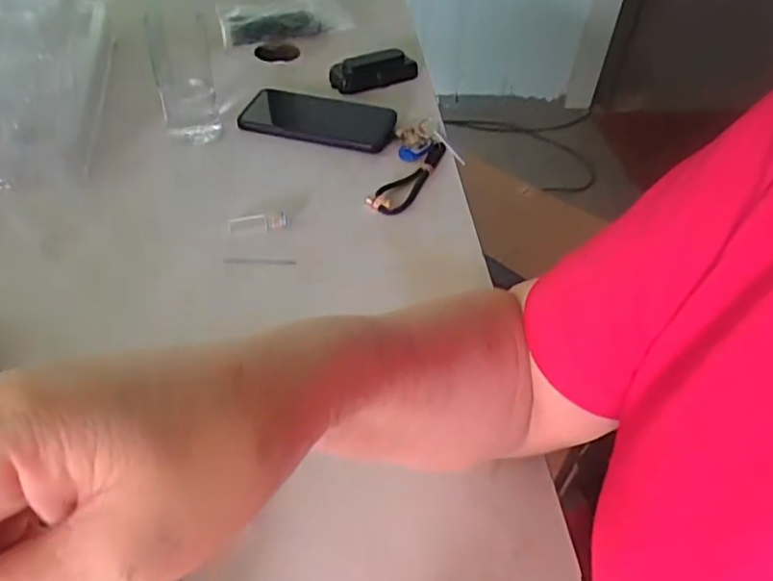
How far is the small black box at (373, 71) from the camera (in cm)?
77.0
